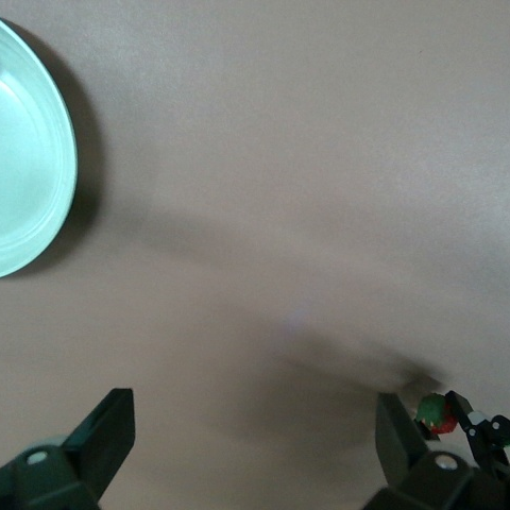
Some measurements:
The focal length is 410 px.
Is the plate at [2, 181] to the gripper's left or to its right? left
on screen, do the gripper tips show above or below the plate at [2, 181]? below
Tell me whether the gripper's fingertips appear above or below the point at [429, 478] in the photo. above
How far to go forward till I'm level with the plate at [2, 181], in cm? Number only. 15.5
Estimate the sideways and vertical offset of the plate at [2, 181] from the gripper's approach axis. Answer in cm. 20.2 to the left; 10.9 up
